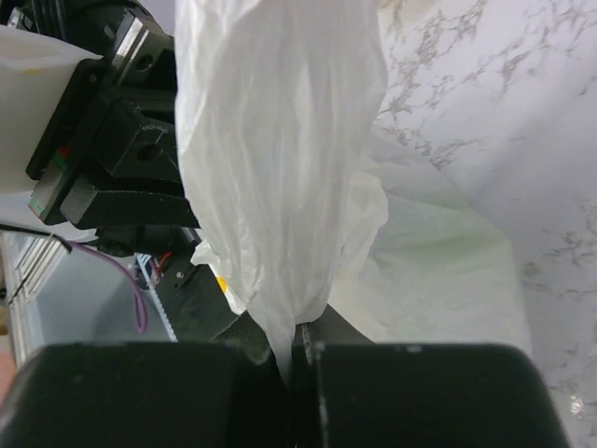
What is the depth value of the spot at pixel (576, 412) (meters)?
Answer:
0.291 meters
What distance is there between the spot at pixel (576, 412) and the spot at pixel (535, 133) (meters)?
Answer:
0.247 meters
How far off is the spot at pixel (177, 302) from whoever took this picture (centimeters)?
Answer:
58.0 centimeters
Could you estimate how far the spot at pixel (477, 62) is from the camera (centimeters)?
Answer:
39.9 centimeters
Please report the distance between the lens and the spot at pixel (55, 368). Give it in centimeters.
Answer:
3.3 centimeters
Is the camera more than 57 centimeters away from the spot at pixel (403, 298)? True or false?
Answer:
false
